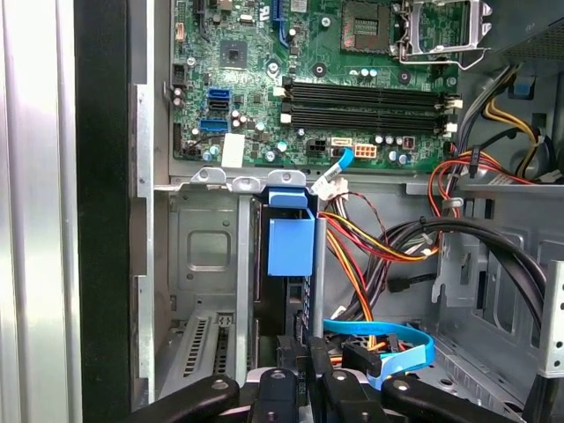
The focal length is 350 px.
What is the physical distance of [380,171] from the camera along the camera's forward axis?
0.309 m

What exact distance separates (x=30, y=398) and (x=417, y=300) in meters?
0.363

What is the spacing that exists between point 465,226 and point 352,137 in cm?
11.3

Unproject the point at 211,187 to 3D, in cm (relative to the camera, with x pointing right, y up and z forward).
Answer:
(-3.4, 1.4, 16.8)

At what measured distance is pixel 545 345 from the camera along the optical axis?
0.175m

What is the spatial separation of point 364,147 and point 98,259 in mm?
223

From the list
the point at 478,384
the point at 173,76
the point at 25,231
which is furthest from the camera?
the point at 25,231

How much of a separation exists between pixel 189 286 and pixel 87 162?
0.196 metres

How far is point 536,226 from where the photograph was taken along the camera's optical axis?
220 millimetres

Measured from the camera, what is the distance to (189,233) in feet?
0.998

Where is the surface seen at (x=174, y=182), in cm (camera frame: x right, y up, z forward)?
(-9.0, 2.8, 29.2)

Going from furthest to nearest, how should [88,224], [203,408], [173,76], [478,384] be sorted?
[173,76], [478,384], [88,224], [203,408]

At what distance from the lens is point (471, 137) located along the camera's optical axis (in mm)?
323

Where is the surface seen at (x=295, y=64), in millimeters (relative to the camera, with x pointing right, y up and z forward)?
(11, 125, 287)

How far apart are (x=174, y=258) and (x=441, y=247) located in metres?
0.222

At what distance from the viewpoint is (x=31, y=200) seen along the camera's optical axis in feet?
0.955

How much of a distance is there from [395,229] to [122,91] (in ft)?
0.728

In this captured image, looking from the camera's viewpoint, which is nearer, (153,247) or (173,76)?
(153,247)

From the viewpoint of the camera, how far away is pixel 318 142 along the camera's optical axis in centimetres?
28.8

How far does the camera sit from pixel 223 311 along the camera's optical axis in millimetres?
311

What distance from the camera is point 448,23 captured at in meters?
0.298

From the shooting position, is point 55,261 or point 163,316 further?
point 55,261

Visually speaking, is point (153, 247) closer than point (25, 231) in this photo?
Yes
